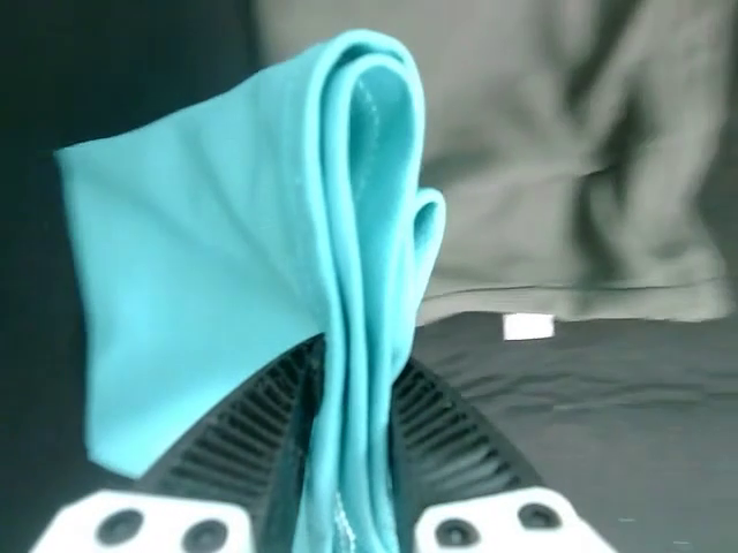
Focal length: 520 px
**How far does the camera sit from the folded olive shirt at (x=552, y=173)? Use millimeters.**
220

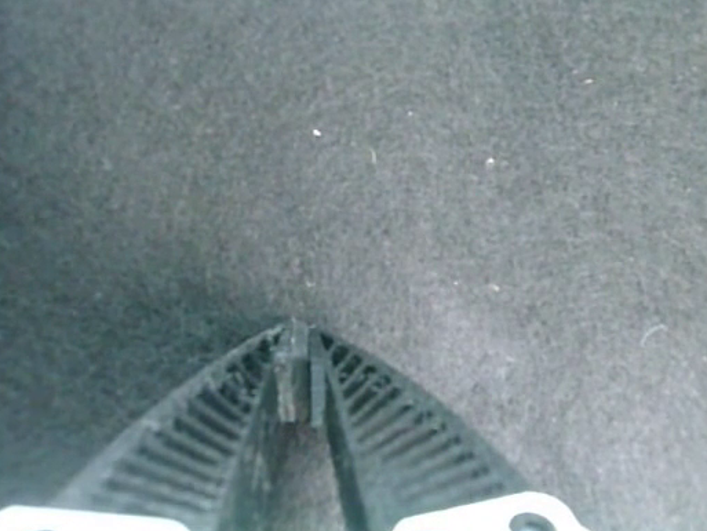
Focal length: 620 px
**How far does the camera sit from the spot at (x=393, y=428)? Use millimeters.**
100

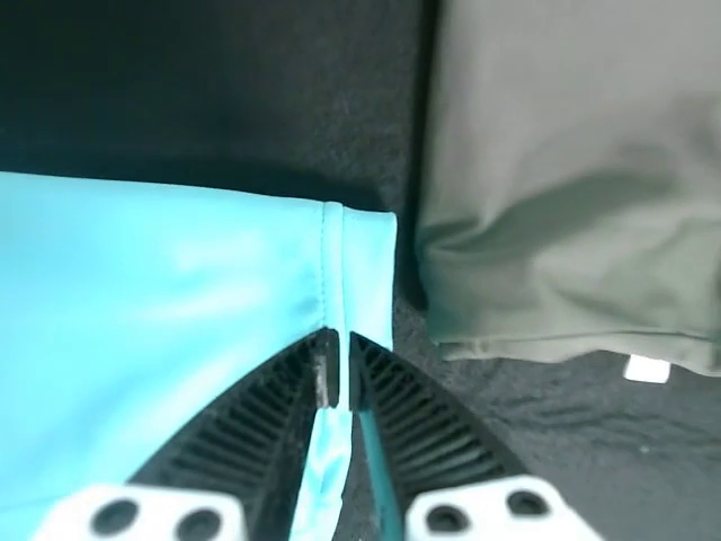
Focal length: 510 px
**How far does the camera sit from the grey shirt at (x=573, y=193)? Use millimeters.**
181

